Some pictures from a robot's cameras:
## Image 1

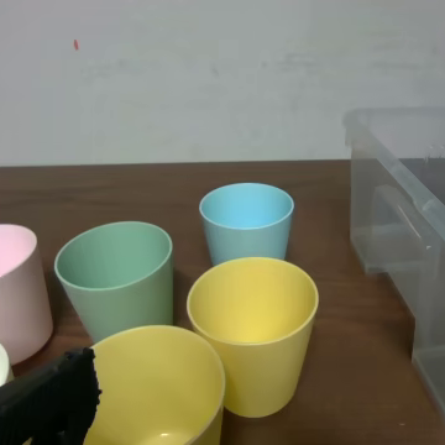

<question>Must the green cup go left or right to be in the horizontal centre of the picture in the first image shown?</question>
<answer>Right</answer>
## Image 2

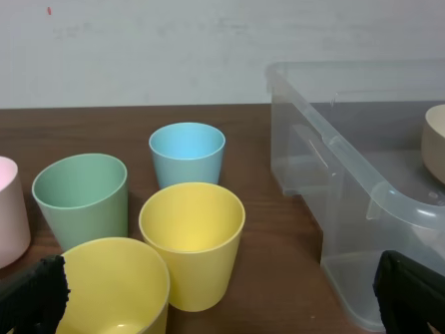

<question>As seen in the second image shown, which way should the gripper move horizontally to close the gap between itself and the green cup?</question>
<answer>Left</answer>
